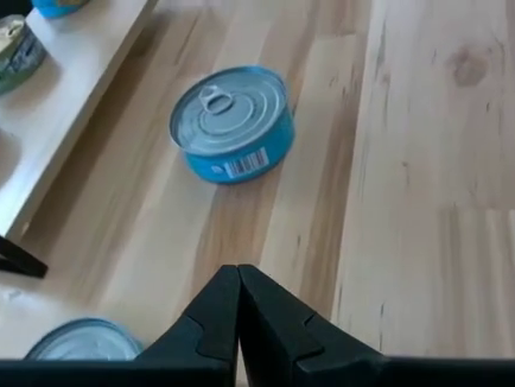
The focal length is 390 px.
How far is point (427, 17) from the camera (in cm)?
28.8
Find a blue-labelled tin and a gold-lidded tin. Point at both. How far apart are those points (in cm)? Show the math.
Blue-labelled tin: pixel (233, 129), depth ≈ 25.2 cm
Gold-lidded tin: pixel (1, 57), depth ≈ 35.8 cm
Offset in the image plane ≈ 22.9 cm
Depth offset = 35.8 - 25.2 = 10.6 cm
Total distance = sqrt(offset in the image plane^2 + depth offset^2) = sqrt(22.9^2 + 10.6^2) = 25.2 cm
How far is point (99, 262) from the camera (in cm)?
27.2
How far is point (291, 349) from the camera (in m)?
0.062
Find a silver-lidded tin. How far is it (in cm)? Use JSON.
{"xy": [90, 338], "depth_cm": 20.3}
